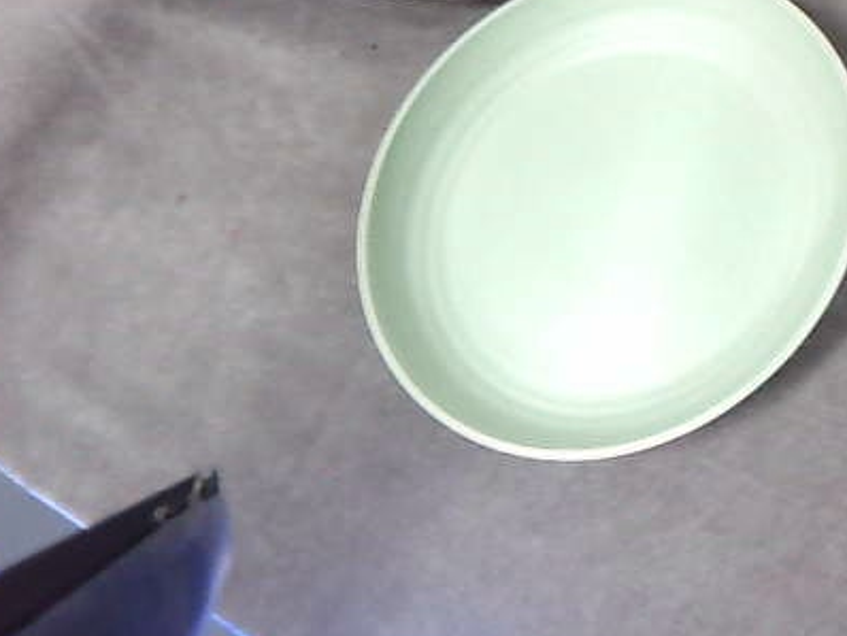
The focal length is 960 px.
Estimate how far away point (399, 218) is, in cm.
39.0
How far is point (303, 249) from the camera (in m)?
0.428
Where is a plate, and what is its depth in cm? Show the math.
Position in the image: (613, 211)
Endpoints: (383, 362), (840, 58)
Apparent span = sqrt((840 - 383)**2 + (362 - 58)**2) = 549 px
Actual span ~ 19.7 cm
Depth = focal length * actual span / apparent span = 960 * 19.7 / 549 = 34.4 cm
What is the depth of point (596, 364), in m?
0.351
